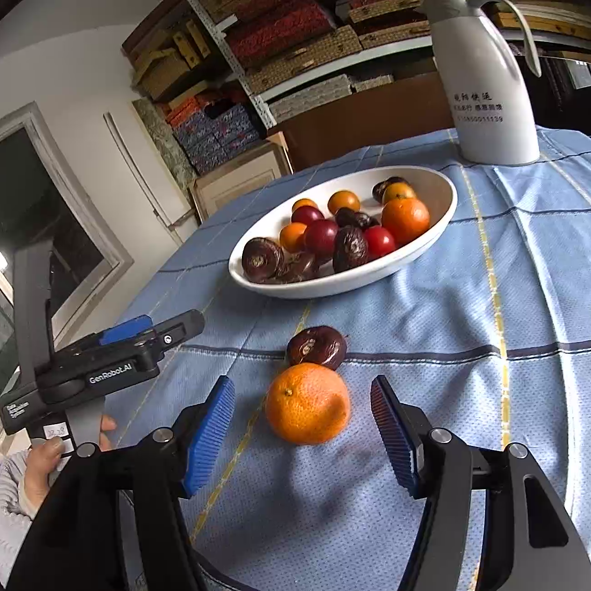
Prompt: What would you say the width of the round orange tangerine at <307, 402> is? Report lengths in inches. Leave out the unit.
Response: 1.8

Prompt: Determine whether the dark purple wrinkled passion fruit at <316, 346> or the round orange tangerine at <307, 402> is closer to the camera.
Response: round orange tangerine

